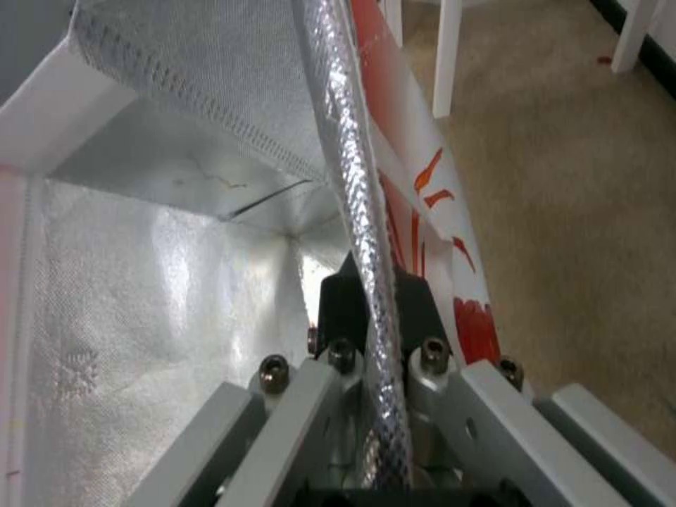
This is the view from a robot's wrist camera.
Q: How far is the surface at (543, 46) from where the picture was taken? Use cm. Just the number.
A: 107.5
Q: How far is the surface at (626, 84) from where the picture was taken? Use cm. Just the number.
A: 93.2
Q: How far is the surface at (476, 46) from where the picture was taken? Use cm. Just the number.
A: 114.6
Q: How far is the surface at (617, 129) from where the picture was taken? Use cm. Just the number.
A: 87.4
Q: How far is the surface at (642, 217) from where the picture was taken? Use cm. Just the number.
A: 75.3
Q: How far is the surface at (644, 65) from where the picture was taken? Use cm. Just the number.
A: 94.6
